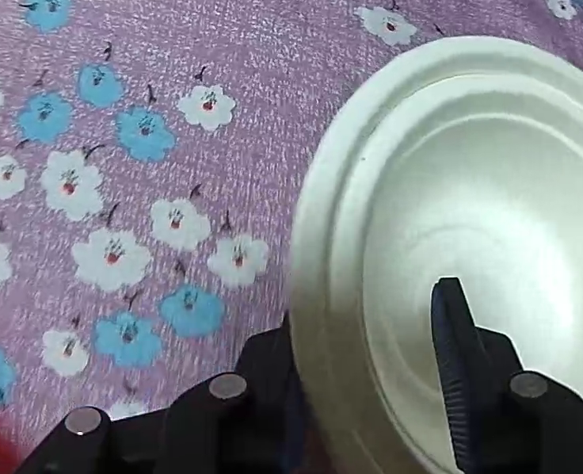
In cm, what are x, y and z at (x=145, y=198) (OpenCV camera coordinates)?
(-5.2, -1.2, 16.7)

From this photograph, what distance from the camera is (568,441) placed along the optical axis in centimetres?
6.2

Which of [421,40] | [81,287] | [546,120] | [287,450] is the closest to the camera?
[287,450]

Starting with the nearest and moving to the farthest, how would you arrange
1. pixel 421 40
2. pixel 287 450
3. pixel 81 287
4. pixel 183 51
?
pixel 287 450
pixel 81 287
pixel 183 51
pixel 421 40

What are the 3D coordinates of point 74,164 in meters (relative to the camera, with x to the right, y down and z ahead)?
(-0.079, -0.023, 0.162)

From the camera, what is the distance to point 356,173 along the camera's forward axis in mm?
111

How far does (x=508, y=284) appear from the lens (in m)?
0.147

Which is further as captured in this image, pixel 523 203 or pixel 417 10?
pixel 417 10

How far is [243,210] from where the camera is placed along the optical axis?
0.571ft

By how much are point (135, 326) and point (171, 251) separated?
29mm

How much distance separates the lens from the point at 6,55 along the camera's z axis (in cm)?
16.0

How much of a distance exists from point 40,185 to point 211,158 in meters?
0.065

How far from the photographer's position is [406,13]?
0.204 m

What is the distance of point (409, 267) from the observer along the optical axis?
5.46 inches

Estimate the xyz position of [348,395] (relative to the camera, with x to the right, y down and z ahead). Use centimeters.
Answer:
(1.1, 3.4, 10.0)

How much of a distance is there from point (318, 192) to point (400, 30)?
132 millimetres

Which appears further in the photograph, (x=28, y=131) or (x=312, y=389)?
(x=28, y=131)

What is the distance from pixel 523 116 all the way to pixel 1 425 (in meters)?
0.203

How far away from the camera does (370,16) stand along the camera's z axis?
0.652 ft

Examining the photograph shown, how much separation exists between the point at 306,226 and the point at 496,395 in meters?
0.052

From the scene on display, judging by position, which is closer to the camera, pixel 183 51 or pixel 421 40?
pixel 183 51

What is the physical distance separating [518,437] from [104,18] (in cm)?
19.3

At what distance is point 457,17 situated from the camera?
210 mm
